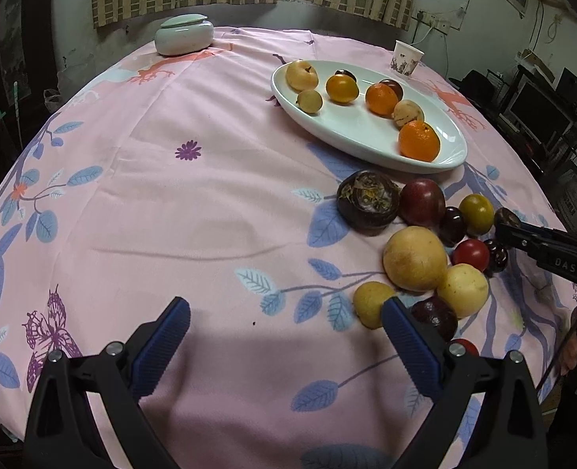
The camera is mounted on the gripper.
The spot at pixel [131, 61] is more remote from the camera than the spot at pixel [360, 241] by 18 cm.
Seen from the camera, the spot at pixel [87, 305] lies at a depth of 11 cm.
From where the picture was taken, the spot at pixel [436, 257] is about 13 cm away.
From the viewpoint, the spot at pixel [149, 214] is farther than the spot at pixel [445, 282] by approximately 2 cm.
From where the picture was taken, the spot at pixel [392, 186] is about 16 cm away.
